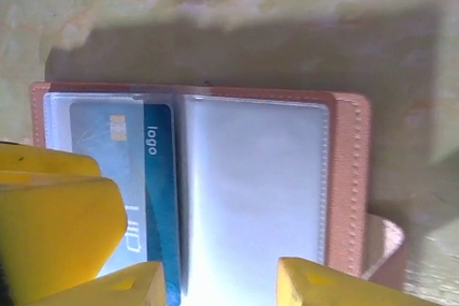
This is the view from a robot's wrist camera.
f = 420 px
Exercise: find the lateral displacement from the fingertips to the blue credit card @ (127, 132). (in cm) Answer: 3.7 left
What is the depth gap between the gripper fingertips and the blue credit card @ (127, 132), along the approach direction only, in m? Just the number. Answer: 0.084
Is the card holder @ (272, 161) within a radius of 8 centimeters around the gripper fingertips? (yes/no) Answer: yes
